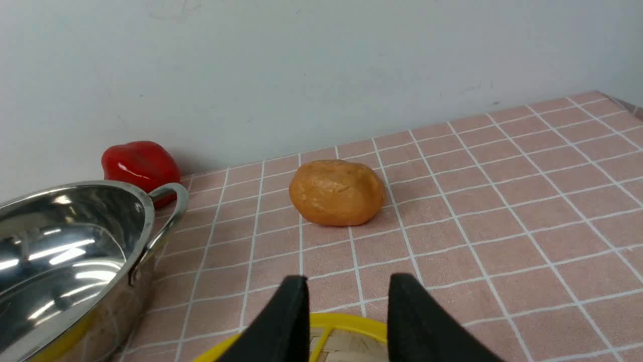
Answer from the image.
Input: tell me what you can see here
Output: a shiny metal pot, a red pepper-like object, a lumpy brown thing like a potato and part of a round yellow-rimmed item sit on a tiled surface, with two dark gripper fingers at the bottom edge.
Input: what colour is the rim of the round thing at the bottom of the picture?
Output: the rim is yellow.
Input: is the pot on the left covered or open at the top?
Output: it's open at the top.
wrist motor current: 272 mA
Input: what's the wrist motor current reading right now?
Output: 272 mA
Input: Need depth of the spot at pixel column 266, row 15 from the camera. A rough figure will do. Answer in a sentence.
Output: From where the picture was taken, the spot at pixel column 266, row 15 is about 53 centimeters away.
